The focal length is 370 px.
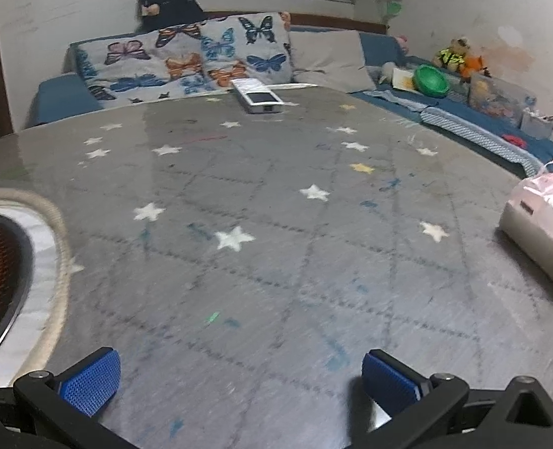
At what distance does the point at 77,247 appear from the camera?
0.220 meters

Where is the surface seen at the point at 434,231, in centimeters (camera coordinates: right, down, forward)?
(11.8, 0.3, 26.1)

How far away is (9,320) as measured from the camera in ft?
0.543

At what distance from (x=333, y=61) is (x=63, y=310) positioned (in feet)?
7.365

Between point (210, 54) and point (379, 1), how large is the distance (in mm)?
1931

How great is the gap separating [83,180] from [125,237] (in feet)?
0.363

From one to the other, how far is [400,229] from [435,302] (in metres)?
0.075

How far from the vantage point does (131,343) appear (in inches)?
6.36

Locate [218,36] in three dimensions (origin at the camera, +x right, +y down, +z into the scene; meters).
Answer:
(-0.271, -0.964, 1.723)

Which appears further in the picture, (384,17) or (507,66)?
(384,17)

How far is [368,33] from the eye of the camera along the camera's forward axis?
2.391 m

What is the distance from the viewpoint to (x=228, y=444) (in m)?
0.124

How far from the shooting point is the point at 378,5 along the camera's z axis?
275.2cm

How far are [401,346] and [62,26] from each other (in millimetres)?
2027

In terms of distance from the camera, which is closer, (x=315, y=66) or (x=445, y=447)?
(x=445, y=447)

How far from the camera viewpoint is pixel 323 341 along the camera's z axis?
171mm

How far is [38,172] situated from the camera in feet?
1.040

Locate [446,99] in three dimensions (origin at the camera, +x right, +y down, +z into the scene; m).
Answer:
(1.138, -0.843, 2.204)

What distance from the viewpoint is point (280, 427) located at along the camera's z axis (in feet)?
0.433

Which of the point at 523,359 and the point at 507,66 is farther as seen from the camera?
the point at 507,66

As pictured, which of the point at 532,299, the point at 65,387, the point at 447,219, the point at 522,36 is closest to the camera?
the point at 65,387

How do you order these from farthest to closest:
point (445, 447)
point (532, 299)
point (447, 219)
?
point (447, 219) > point (532, 299) > point (445, 447)

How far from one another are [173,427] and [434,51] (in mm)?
3088
